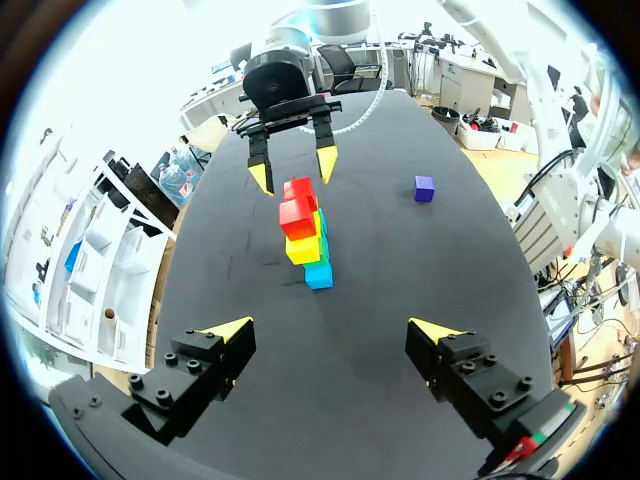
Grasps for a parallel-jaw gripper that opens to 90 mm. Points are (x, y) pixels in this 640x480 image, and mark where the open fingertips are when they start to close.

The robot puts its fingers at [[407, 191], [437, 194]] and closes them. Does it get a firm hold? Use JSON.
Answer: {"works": true}

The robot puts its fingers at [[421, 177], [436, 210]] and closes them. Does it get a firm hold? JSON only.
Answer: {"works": true}

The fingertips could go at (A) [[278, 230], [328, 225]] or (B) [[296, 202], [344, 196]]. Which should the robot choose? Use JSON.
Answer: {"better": "A", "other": "finger_hits_object"}

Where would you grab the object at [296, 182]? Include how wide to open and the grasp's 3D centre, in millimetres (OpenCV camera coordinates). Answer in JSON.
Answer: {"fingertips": [[271, 229], [336, 215]], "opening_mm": 78, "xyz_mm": [-30, -25, 235]}

